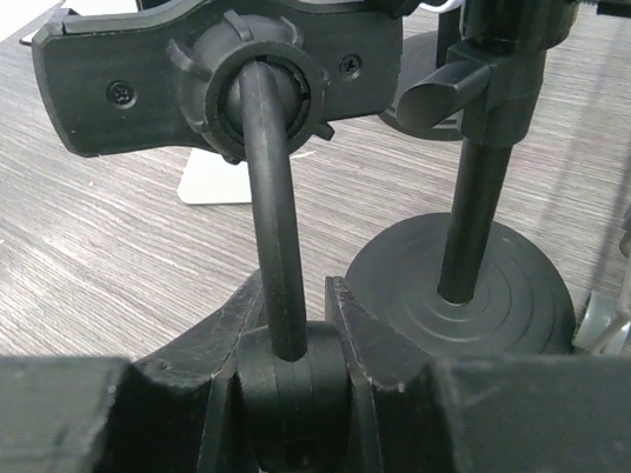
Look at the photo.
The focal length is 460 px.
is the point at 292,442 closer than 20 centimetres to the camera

yes

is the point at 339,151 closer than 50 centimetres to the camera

yes

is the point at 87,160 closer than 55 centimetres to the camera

yes

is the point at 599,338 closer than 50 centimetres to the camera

yes

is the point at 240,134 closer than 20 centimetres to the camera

yes

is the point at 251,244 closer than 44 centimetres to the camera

yes

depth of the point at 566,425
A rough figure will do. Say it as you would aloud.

three centimetres

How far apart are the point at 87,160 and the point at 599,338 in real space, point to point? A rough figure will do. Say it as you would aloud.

thirty-six centimetres

